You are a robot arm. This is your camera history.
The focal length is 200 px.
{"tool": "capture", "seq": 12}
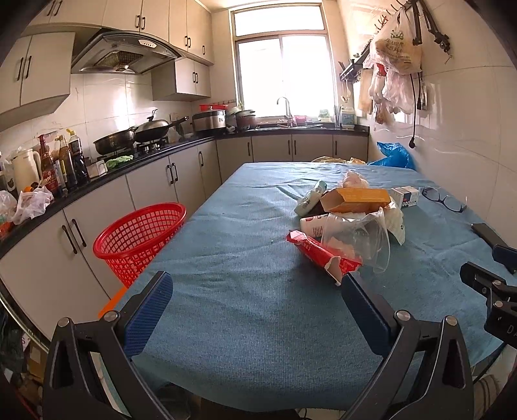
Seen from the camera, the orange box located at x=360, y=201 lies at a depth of 240 mm.
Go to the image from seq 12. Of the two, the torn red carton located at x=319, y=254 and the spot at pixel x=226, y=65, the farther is the spot at pixel x=226, y=65.
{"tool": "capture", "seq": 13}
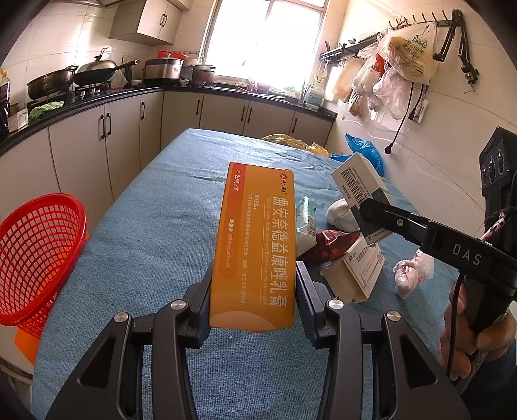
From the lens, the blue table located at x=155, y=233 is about 189 mm away.
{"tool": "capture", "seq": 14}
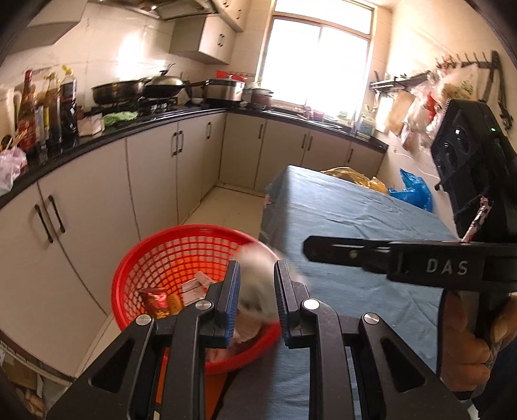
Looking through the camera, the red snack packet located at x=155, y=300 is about 217 mm away.
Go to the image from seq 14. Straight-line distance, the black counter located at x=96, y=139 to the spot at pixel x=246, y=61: 1934 mm.
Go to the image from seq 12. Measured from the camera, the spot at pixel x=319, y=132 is 1586 mm away.
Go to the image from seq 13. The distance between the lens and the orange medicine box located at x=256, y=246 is 106 mm.
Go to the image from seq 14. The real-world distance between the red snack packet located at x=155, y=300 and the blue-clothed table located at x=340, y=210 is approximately 402 mm.
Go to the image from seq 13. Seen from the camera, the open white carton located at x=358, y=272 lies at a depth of 173 mm.
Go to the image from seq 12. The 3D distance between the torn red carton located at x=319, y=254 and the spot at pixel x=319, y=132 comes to 1670 mm.
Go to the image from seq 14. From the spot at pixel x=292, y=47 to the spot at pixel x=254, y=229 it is 1988 mm.
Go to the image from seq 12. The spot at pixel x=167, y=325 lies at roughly 157 mm from the camera.
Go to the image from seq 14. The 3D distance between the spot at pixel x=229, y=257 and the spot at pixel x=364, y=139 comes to 1730 mm.
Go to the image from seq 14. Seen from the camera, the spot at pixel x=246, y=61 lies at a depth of 1682 mm.
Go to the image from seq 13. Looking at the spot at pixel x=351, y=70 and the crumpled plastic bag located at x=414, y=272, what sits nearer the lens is the crumpled plastic bag located at x=414, y=272.
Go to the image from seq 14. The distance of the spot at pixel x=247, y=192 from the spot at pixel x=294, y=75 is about 1403 mm.
